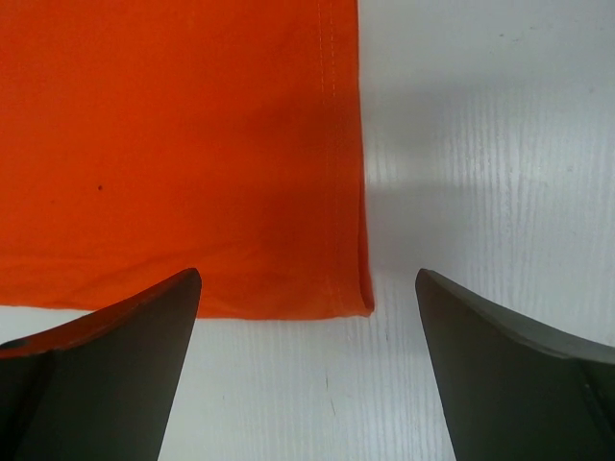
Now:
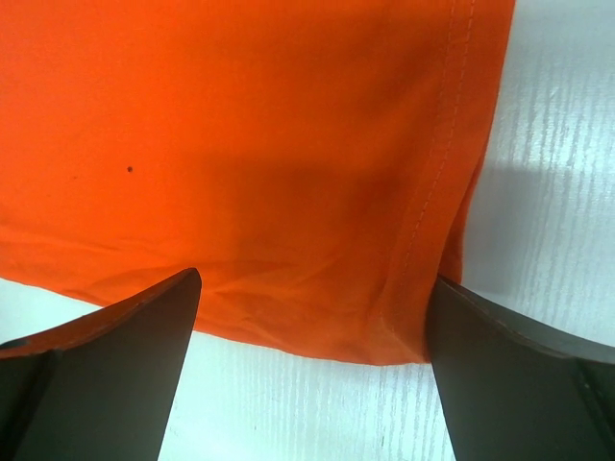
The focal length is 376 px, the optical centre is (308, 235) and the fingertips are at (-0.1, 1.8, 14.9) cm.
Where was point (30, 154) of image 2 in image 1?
[11, 187]
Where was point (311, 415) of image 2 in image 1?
[268, 372]
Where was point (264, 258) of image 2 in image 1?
[217, 244]
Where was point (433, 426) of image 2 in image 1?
[367, 365]
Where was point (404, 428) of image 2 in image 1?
[344, 370]
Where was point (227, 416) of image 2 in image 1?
[198, 391]
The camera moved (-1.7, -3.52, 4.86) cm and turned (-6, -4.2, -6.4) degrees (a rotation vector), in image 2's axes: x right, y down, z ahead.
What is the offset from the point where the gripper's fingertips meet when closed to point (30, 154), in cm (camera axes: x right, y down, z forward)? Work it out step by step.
In image 1: (11, 187)
Lens distortion: small
Without the rotation = (11, 187) rotated by (6, 4.2, 6.4) degrees = (56, 119)
Shift in y = 119 - 154 = -35 px
Pixels from centre = 119 - 235 = -116 px
Depth = (focal length * move down - pixels from centre * move ahead) / shift = (376 * (-3.52) - (-116) * 4.86) / (-35) = (-1323.52 - (-563.76)) / (-35) = -759.76 / (-35) = 21.7 cm
Right of the camera ~ -16.3 cm
Down from the camera ~ -4.8 cm
From the fingertips = (right, down, depth) - fingertips = (-16.3, -4.8, 21.7) - (-0.1, 1.8, 14.9) = (-16.2, -6.6, 6.8) cm
Between the fingers? no
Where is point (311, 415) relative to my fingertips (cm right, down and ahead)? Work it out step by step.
In image 1: (268, 372)
Lens distortion: small
Without the rotation = (268, 372) rotated by (6, 4.2, 6.4) degrees = (284, 325)
Shift in y = 325 - 415 = -90 px
Pixels from centre = 325 - 235 = 90 px
Depth = (focal length * move down - pixels from centre * move ahead) / shift = (376 * (-3.52) - 90 * 4.86) / (-90) = (-1323.52 - 437.4) / (-90) = -1760.92 / (-90) = 19.6 cm
Right of the camera = (x - centre x) * depth / focal length = (311 - 308) * 19.6 / 376 = 0.2 cm
Down from the camera = (y - centre y) * depth / focal length = (415 - 235) * 19.6 / 376 = 9.4 cm
From the fingertips = (right, down, depth) - fingertips = (0.2, 9.4, 19.6) - (-0.1, 1.8, 14.9) = (0.3, 7.6, 4.7) cm
Between the fingers? no
